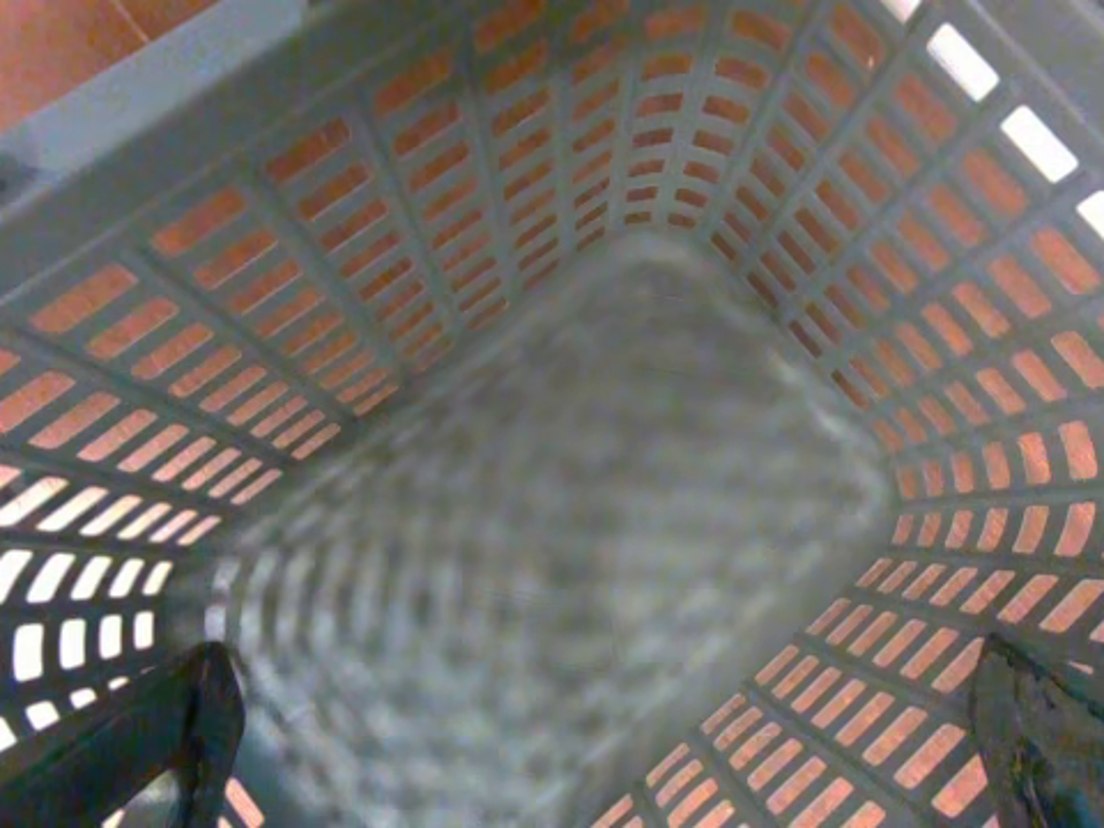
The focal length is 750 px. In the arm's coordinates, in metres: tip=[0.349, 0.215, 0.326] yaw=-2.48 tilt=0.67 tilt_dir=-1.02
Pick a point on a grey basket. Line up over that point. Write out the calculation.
Grey basket: at (488, 348)
Spot straight below the gripper: (559, 600)
Error right in the image ≈ -0.043 m
Error up in the image ≈ 0.136 m
Image right, in the arm's axes = (cos(yaw), sin(yaw)) = (cos(-2.48), sin(-2.48)) = (-0.789, -0.614)
Image up, in the arm's axes = (-sin(yaw), cos(yaw)) = (0.614, -0.789)
Move = error right * image right + error up * image up = -0.043 * (-0.789, -0.614) + 0.136 * (0.614, -0.789) = (0.117, -0.081) m
Goal = tip + move = (0.349, 0.215) + (0.117, -0.081) = (0.466, 0.134) m
Length of the move = sqrt(0.117^2 + (-0.081)^2) = 0.142 m
Lined up to begin with (within 0.02 m)? 0.142 >= 0.02, so no
